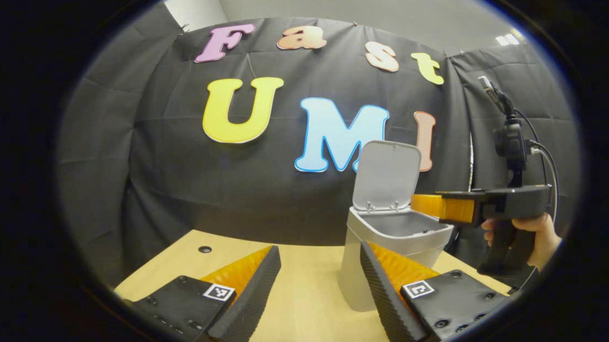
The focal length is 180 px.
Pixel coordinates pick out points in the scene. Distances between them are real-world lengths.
need distance point (x=392, y=286) to point (x=186, y=186)
Answer: 0.861 m.
Depth of point (x=443, y=154) from the viewer?
Answer: 0.742 m.
Seen from the camera, which is farther off, point (x=380, y=176) or point (x=186, y=186)?
Answer: Point (x=186, y=186).
Distance of point (x=356, y=250) from the lens?
Answer: 0.355 m.
Camera-to-point (x=415, y=108) range?
Answer: 0.734 m.
I'm trying to figure out how much farther back point (x=189, y=67) is than point (x=392, y=286). Any idea?
Answer: 0.561 m.
